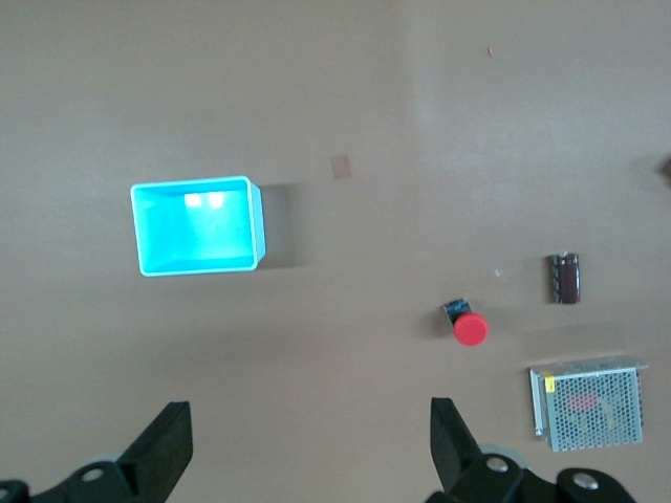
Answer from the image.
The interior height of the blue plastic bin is 0.067 m.
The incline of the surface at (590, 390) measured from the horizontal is 2 degrees.
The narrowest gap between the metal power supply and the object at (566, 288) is 0.082 m.
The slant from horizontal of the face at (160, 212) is 83 degrees.
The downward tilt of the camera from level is 82 degrees.
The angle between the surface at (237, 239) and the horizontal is 1 degree.
